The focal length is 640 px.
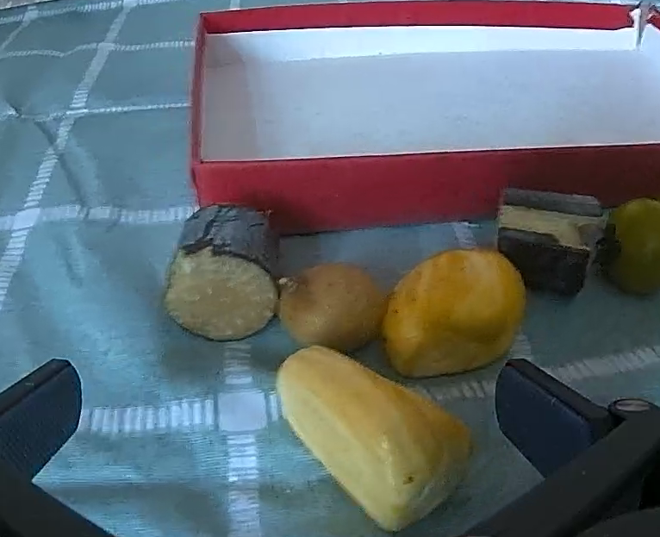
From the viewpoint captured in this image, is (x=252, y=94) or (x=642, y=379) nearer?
(x=642, y=379)

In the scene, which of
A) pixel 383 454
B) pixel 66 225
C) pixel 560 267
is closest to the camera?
pixel 383 454

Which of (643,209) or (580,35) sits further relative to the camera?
(580,35)

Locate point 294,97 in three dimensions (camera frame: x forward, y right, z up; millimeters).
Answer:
(340, -19, 92)

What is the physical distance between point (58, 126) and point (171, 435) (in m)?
0.21

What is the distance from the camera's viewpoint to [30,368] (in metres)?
0.19

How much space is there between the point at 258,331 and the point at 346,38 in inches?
9.62

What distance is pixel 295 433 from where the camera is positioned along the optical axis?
17.7cm

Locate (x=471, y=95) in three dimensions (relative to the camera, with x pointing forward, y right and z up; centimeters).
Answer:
(35.0, 8.1, 9.6)

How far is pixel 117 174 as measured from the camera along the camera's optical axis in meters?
0.28

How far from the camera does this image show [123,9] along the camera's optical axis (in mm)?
480

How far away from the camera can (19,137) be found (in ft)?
1.02

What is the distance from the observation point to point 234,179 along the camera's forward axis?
22.6 cm

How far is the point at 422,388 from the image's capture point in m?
0.19

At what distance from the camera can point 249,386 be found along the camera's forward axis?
0.19m

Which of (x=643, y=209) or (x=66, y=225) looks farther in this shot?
(x=66, y=225)

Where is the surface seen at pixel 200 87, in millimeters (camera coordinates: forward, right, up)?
(295, -62, 86)

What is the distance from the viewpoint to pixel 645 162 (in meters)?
0.25

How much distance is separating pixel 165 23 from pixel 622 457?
45.7 cm

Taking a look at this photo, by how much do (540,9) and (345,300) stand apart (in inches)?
12.22

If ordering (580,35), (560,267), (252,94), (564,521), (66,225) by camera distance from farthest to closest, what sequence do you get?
1. (580,35)
2. (252,94)
3. (66,225)
4. (560,267)
5. (564,521)

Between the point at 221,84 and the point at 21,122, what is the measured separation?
0.380 ft
